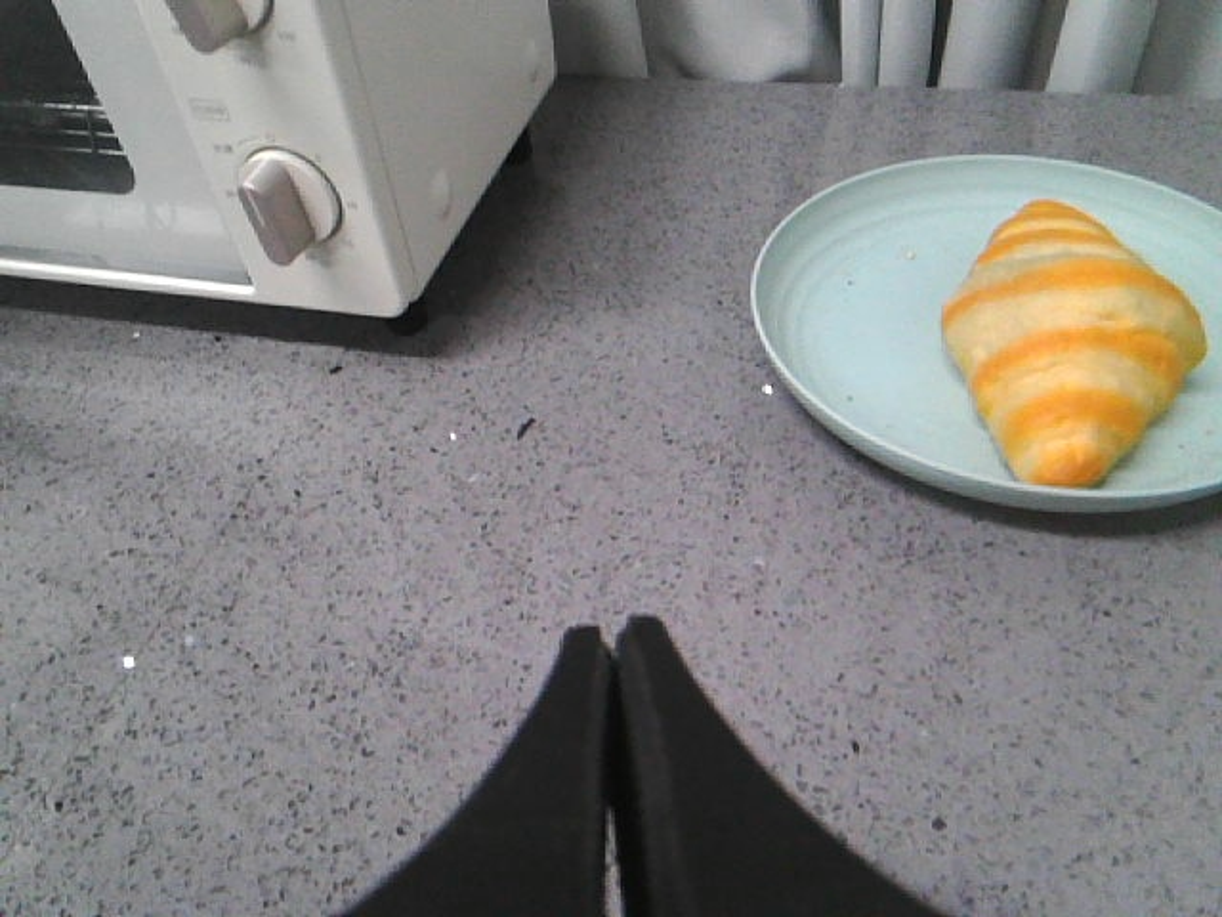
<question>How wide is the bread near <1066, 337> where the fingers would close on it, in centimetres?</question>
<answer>7.9 centimetres.</answer>
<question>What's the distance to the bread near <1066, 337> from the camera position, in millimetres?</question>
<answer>305 millimetres.</answer>
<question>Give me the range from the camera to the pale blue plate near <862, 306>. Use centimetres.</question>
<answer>38.6 centimetres.</answer>
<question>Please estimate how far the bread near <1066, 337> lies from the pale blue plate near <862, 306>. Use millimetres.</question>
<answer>95 millimetres.</answer>
